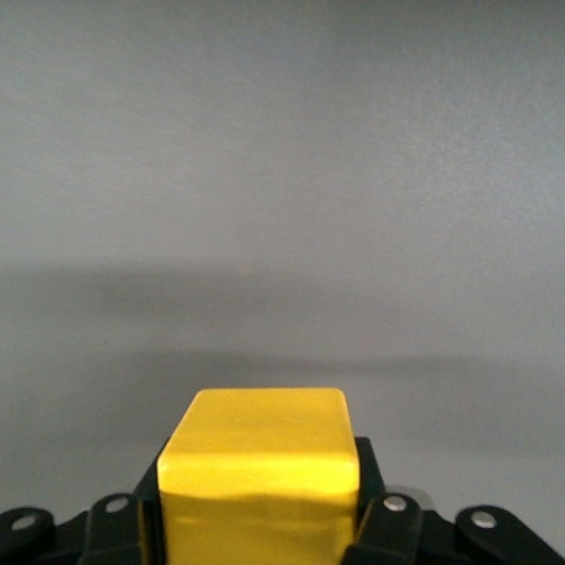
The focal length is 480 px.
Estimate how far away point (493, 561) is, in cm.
9.5
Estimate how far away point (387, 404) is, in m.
0.28
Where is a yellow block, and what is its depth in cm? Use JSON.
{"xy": [257, 467], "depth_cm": 11.4}
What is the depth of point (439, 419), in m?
0.28
